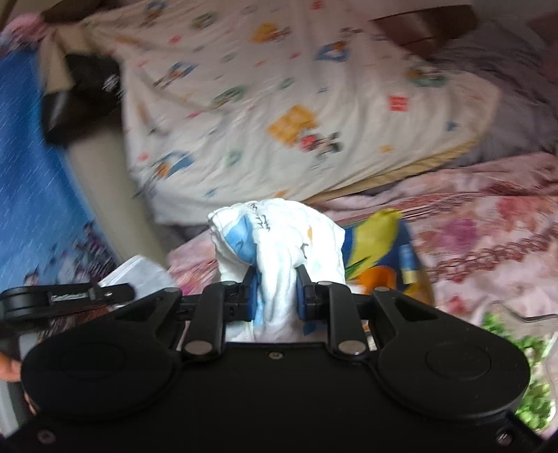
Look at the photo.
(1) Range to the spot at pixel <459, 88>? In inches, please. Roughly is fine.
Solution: 17 inches.
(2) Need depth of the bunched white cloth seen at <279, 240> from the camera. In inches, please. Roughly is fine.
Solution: 5 inches.
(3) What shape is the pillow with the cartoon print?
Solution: Roughly rectangular
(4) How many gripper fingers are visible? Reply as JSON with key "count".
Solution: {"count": 2}
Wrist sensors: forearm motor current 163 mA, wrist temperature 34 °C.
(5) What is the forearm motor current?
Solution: 163 mA
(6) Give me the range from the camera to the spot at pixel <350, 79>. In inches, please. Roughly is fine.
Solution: 22 inches.
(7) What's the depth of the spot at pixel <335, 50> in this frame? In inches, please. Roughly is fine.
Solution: 25 inches.
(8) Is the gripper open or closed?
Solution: The gripper is partly open, with a white cloth between its fingers.
